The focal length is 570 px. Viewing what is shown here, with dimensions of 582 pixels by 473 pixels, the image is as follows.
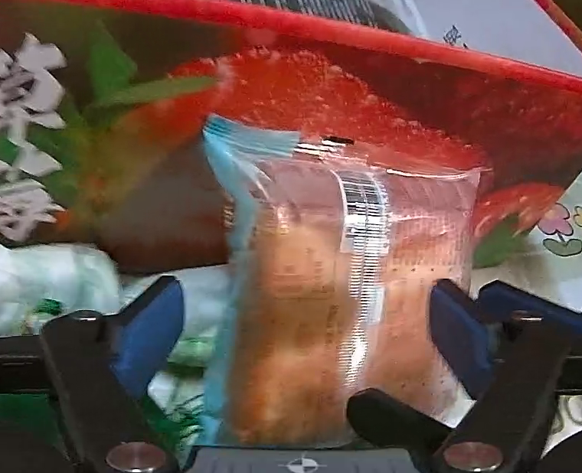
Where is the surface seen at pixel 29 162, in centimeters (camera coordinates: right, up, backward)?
(-8.3, 2.1, -16.4)

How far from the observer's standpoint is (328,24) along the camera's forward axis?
0.496 ft

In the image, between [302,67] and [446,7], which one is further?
[446,7]

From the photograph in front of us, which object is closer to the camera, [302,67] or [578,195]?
[302,67]

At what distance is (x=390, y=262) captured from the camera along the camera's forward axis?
18.3cm

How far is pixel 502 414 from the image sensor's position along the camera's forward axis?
71mm

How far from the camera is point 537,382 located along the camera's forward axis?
0.08 m

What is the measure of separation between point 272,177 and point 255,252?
23mm

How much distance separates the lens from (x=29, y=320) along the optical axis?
162 millimetres

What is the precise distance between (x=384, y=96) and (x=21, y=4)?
113mm

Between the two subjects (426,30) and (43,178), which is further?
(426,30)

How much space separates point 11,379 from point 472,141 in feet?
0.58

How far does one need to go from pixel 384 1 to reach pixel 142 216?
0.623 ft

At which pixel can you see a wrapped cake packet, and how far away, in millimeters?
(346, 295), 178 millimeters

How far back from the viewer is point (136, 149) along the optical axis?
17.0cm

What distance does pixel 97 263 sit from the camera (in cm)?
19.1

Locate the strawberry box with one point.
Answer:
(239, 103)

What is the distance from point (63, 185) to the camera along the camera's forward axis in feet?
0.58

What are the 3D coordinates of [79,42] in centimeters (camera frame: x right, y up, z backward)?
(-5.6, 4.9, -13.4)
